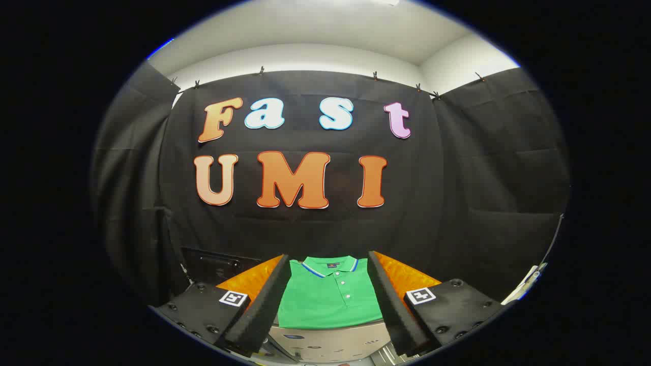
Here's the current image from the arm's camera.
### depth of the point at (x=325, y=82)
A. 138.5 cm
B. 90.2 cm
B.

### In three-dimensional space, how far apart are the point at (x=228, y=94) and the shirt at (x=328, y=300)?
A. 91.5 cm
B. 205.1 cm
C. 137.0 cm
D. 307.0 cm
C.

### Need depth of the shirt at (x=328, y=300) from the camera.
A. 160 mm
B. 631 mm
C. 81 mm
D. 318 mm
D.

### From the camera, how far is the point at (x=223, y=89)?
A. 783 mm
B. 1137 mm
A.

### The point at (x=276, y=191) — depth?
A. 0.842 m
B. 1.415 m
A.

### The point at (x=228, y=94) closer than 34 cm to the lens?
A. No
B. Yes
A.

